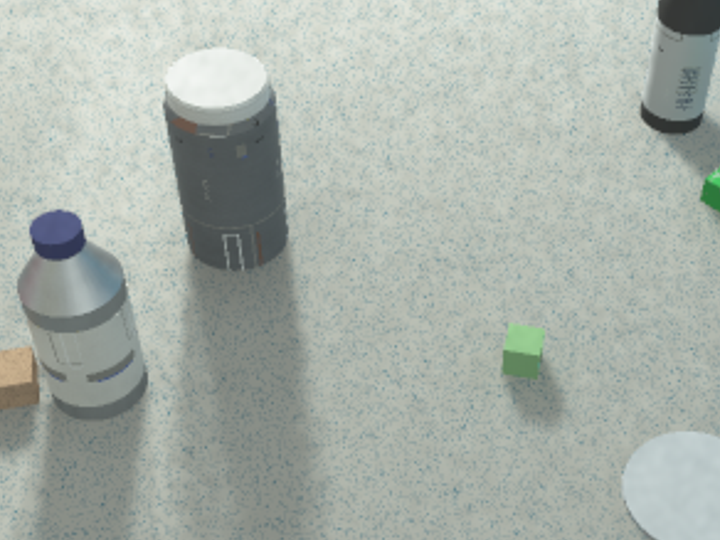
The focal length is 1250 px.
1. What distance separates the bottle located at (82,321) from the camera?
78.3 cm
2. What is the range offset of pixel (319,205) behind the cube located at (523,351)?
14.6 cm
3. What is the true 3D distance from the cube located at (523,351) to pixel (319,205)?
23.0 cm
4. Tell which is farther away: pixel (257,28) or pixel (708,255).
Pixel (257,28)
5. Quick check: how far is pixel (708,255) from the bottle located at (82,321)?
46.8 cm
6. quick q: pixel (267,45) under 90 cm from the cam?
No
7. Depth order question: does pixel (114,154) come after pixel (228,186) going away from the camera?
Yes
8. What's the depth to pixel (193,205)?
90.3 cm
